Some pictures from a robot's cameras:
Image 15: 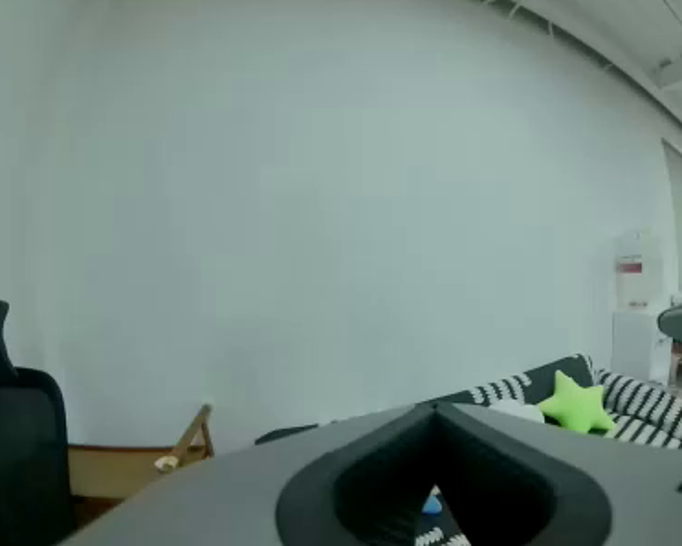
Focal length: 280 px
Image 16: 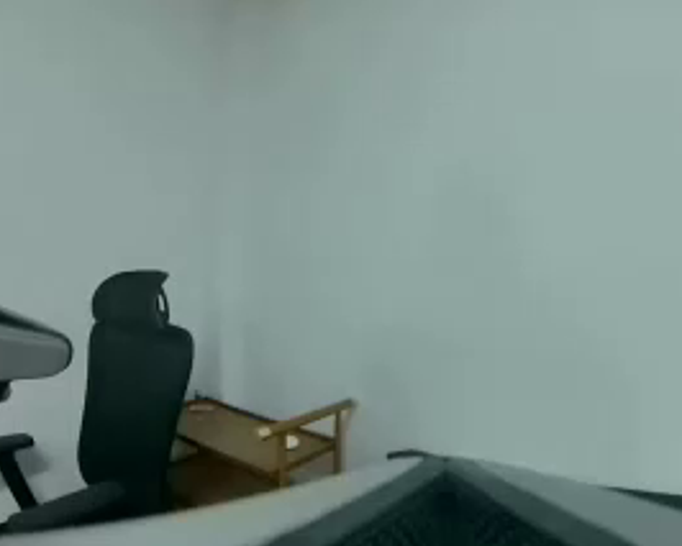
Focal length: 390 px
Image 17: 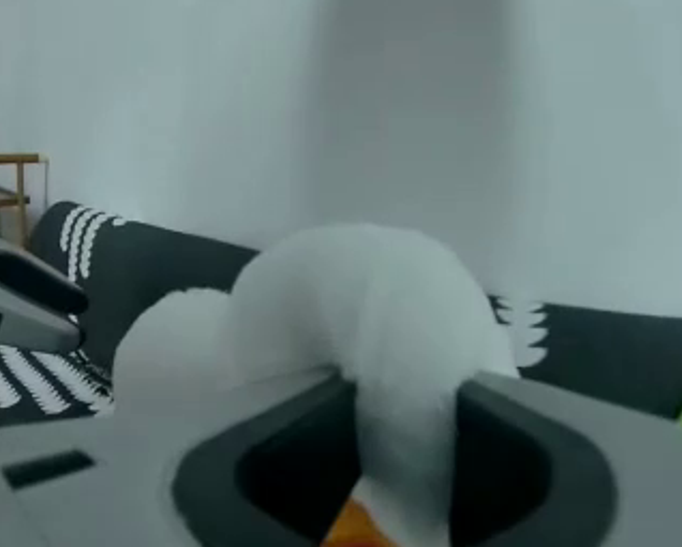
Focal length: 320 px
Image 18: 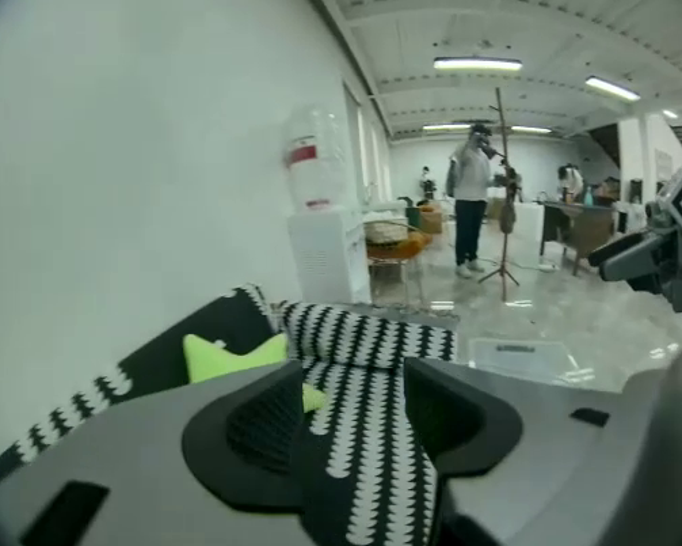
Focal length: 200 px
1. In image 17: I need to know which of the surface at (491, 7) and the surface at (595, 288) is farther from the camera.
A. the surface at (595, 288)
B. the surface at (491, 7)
A
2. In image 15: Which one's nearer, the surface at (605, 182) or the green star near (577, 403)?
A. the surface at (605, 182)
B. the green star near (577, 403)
B
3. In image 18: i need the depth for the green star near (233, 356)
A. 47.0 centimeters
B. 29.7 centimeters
A
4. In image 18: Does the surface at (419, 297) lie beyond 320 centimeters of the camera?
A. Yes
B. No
B
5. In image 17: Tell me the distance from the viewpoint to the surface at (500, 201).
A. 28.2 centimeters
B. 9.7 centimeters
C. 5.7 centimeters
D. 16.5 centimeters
A
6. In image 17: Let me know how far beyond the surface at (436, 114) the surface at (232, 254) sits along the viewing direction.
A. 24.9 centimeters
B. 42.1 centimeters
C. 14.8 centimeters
C
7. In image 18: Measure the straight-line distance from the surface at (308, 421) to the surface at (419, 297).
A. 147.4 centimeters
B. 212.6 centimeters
A
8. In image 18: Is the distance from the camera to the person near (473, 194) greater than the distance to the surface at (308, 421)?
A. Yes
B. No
A
